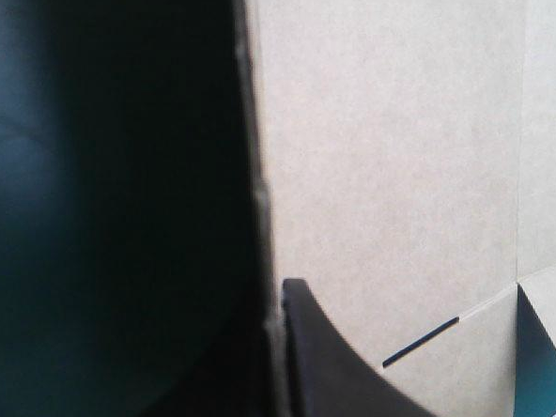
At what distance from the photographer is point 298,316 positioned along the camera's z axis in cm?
9.6

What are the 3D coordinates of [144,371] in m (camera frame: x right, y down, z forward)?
(-0.045, 0.055, 0.160)

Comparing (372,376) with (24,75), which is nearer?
(372,376)

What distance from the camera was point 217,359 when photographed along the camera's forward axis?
8.1 cm

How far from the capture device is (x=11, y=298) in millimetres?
134

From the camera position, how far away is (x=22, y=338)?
0.14m

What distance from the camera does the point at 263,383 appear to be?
0.247 ft

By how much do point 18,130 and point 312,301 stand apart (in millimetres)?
94

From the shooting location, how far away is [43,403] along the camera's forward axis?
144 millimetres

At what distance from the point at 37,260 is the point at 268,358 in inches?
3.32

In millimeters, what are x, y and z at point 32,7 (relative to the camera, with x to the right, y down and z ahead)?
(-67, -55, 126)

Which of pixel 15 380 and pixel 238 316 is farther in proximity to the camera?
pixel 15 380

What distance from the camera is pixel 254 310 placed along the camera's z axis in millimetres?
99

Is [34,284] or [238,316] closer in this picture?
[238,316]

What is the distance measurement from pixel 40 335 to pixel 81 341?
12mm

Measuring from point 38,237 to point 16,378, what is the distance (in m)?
0.04

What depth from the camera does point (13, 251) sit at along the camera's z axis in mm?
133

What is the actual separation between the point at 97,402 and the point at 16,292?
4.6 cm

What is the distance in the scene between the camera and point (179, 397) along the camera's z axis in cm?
7.0

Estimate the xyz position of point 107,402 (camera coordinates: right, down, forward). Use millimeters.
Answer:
(-55, 63, 154)

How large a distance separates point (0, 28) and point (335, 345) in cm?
11.8
